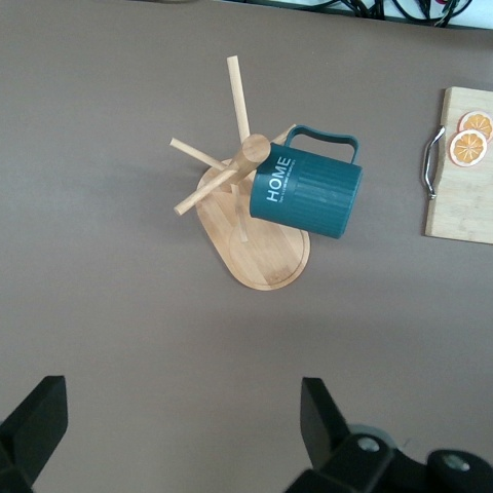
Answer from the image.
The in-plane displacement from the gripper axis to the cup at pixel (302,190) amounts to 101mm right and 101mm up.
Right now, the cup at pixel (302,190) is 272mm from the gripper tips.
